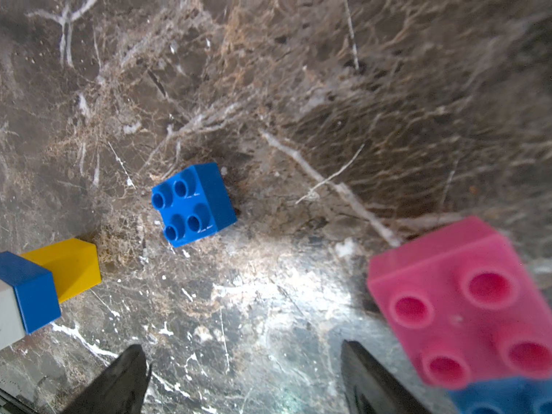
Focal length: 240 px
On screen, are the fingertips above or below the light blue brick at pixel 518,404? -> above
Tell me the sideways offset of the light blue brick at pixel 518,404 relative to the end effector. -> right by 3.3 inches
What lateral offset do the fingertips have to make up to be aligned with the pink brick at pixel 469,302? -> right by 2.1 inches
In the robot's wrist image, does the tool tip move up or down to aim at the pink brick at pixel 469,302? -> up
